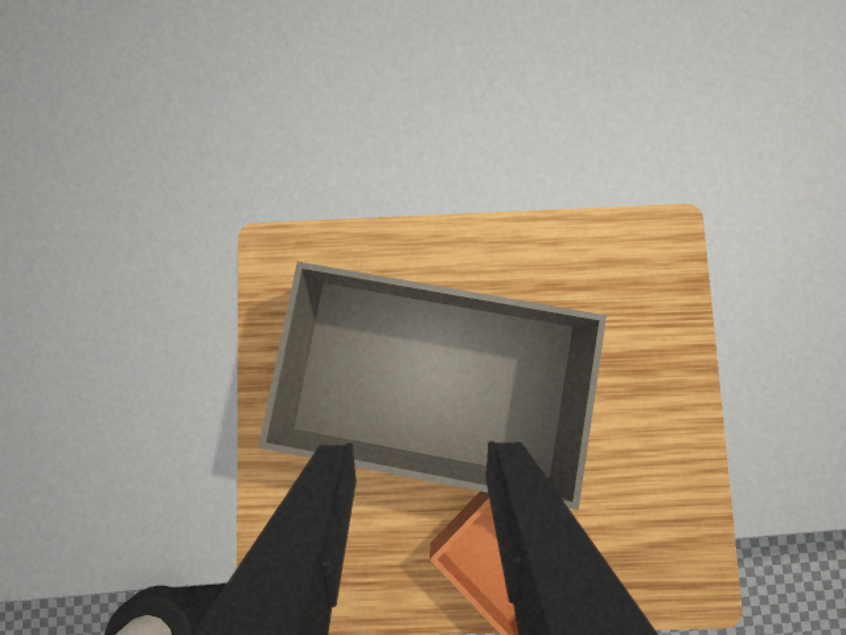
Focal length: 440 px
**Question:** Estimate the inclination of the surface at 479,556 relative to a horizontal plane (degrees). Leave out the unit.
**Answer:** 0

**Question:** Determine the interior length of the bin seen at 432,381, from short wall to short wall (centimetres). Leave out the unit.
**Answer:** 27

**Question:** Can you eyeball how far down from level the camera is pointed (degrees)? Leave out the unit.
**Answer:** 84

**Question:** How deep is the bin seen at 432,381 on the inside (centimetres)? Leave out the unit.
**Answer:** 8

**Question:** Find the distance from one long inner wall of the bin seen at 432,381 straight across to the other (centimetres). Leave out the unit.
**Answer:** 16

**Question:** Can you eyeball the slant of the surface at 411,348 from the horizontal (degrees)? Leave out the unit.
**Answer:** 0

